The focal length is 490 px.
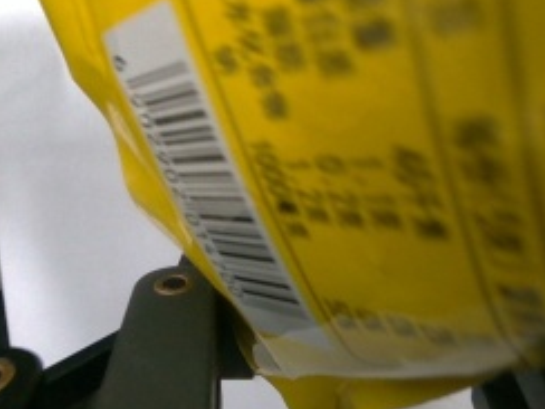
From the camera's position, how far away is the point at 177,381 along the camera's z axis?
0.202 ft

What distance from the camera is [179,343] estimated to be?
6.9cm

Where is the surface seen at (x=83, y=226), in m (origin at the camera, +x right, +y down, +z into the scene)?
(-0.076, 0.009, 0.199)

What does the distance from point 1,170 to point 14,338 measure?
3.37 inches

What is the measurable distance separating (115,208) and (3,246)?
0.046 metres

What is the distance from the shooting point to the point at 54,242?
19.6 cm

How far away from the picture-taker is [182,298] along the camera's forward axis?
0.257 ft

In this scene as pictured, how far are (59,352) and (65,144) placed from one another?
0.102 m

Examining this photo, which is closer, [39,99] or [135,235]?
[135,235]

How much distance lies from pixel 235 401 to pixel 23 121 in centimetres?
17.5

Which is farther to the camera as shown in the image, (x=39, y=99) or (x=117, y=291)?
(x=39, y=99)

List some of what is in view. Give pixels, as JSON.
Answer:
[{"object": "pouch", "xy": [438, 139]}]

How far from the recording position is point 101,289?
0.595ft

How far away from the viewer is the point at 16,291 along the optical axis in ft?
0.607

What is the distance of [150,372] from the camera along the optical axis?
0.063 meters

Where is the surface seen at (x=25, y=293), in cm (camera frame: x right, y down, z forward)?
(-9.1, 3.3, 18.4)

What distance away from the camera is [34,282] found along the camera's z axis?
0.610ft
